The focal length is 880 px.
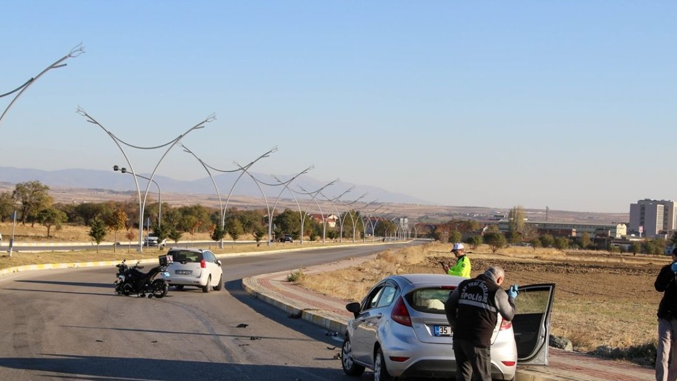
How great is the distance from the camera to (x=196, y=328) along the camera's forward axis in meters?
17.5

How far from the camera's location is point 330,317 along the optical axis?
748 inches

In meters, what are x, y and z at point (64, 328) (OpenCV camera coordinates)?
(-5.19, 2.62, 16.59)

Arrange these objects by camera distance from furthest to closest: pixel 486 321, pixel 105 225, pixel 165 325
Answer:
1. pixel 105 225
2. pixel 165 325
3. pixel 486 321

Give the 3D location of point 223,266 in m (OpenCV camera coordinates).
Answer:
(-6.36, 4.21, 48.44)

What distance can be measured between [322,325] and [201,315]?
3361 mm

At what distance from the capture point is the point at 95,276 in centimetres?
3530

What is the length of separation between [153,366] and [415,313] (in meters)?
4.16

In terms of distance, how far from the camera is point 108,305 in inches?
873

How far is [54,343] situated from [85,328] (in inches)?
97.3

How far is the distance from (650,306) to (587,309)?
5826 millimetres

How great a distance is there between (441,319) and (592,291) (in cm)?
3778

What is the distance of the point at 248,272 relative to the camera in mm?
43073

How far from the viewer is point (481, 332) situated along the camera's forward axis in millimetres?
8200

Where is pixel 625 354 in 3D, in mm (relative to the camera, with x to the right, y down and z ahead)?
(4399, 2519, 13425)

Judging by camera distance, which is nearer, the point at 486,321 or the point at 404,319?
the point at 486,321

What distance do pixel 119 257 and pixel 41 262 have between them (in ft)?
30.9

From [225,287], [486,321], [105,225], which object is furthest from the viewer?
[105,225]

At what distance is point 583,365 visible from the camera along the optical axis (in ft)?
40.3

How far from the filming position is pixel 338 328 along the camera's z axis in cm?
1773

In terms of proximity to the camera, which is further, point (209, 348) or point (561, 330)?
point (561, 330)

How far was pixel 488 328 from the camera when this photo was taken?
8232mm

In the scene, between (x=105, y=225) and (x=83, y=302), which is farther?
(x=105, y=225)
